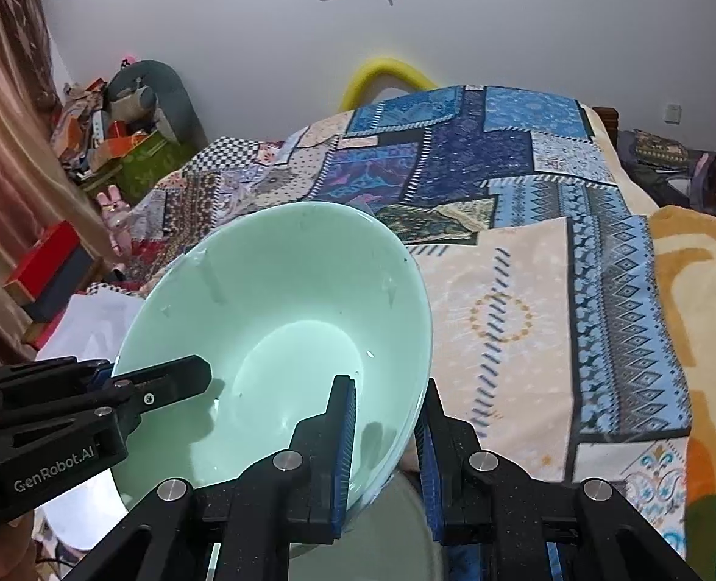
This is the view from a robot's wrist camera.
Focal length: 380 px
z offset the surface at (274, 85) from the surface at (498, 341) (metres): 1.16
the surface at (349, 68) depth estimate (metres): 1.34
closest between the surface at (257, 5) and the surface at (163, 105): surface at (257, 5)
lens-to-surface at (308, 576) distance (metres): 0.18
true distance the surface at (308, 576) to the surface at (274, 85) (metres): 1.68
the surface at (313, 85) distance to camera (metres): 1.42
the surface at (498, 341) / the surface at (257, 5) distance (metres): 1.59
straight-line distance the surface at (313, 85) to the surface at (349, 68) (metres): 0.17
